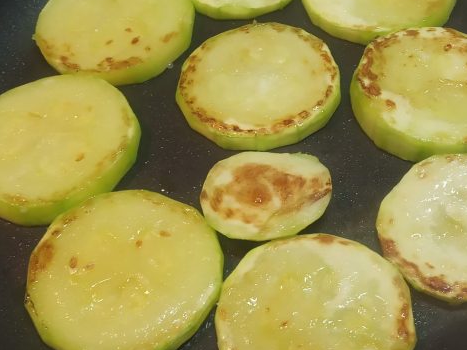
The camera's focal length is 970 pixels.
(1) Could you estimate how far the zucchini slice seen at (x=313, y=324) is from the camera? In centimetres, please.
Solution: 25.7 centimetres
